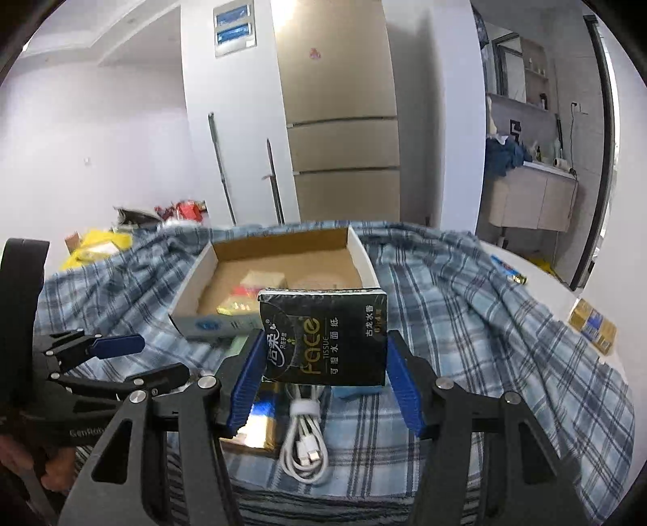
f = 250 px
How far is it from the surface at (268, 222) over to the surface at (393, 317)?
=> 67.9 inches
How far is it from the surface at (295, 175) over to the surface at (258, 256)?
=> 34.5 inches
How far is it from the surface at (419, 208) over to the surface at (197, 442)?
=> 70.6 inches
Estimate how far from the lens the surface at (419, 208) is.
=> 63.8 inches
closer to camera: the surface at (295, 175) or the surface at (271, 98)?
=> the surface at (295, 175)
